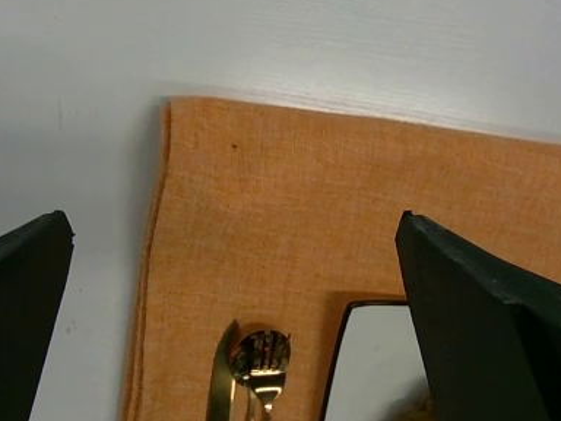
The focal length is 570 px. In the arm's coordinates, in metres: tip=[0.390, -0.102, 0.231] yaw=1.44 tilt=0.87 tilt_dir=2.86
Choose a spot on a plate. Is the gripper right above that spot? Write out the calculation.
Plate: pixel (377, 372)
Where the gripper would land: (190, 182)
Offset right in the picture: about 0.122 m
Offset up in the picture: about -0.129 m
Picture right, in the arm's axes = (cos(yaw), sin(yaw)) = (cos(1.44), sin(1.44)) = (0.130, 0.991)
Picture up, in the arm's axes = (-sin(yaw), cos(yaw)) = (-0.991, 0.130)
Move = offset right * picture right + offset up * picture up = 0.122 * (0.130, 0.991) + (-0.129) * (-0.991, 0.130) = (0.144, 0.104) m
Target = tip + move = (0.390, -0.102) + (0.144, 0.104) = (0.534, 0.002) m
Distance to move = sqrt(0.144^2 + 0.104^2) = 0.178 m
Lined up (within 0.02 m)? 0.178 >= 0.02, so no
